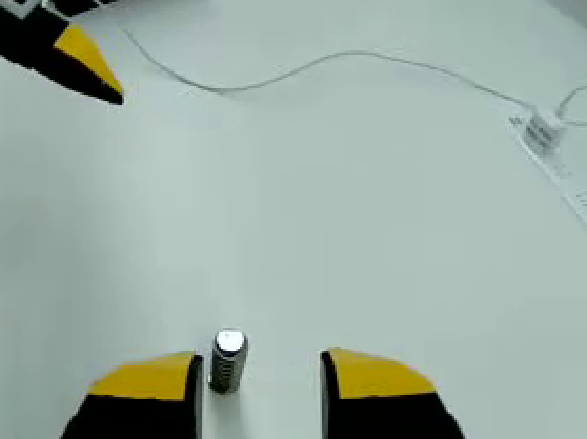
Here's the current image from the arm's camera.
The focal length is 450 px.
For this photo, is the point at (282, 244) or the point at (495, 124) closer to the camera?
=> The point at (282, 244)
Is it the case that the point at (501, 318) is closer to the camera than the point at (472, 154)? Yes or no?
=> Yes
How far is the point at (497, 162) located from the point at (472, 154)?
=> Roughly 2.8 centimetres
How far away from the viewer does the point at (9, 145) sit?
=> Roughly 30.0 centimetres
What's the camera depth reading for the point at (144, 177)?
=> Roughly 30.7 centimetres
